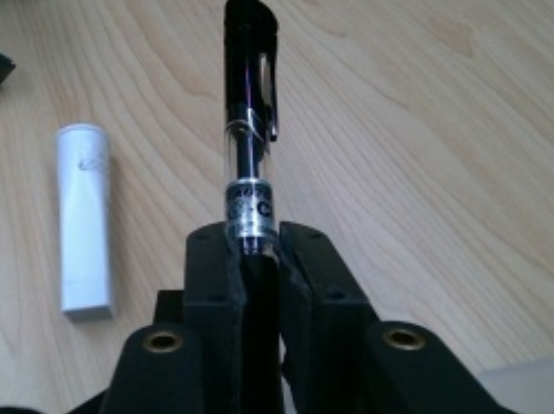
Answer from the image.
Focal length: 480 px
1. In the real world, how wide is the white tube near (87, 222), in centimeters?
Around 1.9 cm, I'd say.
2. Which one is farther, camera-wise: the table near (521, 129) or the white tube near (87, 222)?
the table
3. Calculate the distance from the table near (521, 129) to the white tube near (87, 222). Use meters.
Best guess: 0.236 m.
